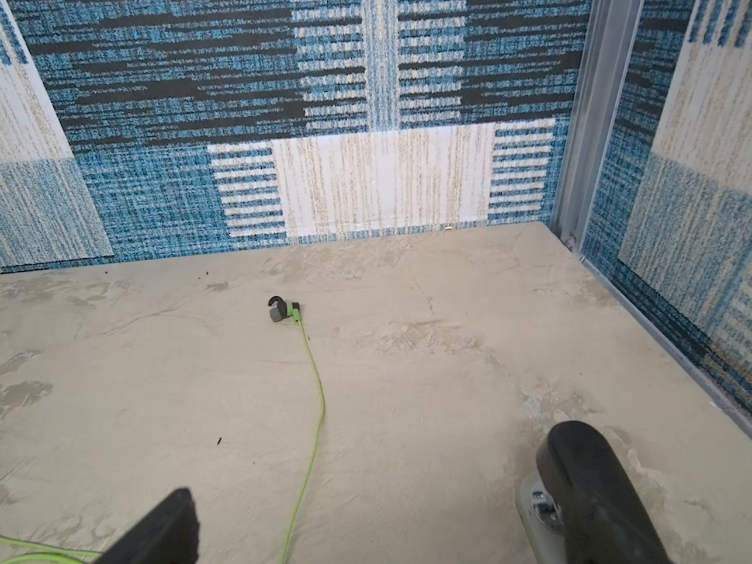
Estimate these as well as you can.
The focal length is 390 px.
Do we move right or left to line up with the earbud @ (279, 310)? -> left
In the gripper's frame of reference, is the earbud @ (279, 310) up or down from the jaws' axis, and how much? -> down by 8.4 cm
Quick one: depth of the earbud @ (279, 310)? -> 35.4 cm
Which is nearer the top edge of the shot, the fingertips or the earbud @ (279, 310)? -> the earbud @ (279, 310)
